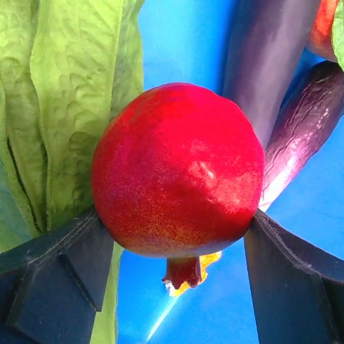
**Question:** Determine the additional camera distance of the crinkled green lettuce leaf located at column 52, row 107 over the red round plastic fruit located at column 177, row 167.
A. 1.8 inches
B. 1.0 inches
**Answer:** B

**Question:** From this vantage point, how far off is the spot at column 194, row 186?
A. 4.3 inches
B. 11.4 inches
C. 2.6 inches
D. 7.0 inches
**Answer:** A

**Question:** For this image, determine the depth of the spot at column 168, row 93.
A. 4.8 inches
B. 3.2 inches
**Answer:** A

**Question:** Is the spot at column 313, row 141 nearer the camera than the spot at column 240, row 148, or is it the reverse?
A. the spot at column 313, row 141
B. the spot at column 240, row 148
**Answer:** B

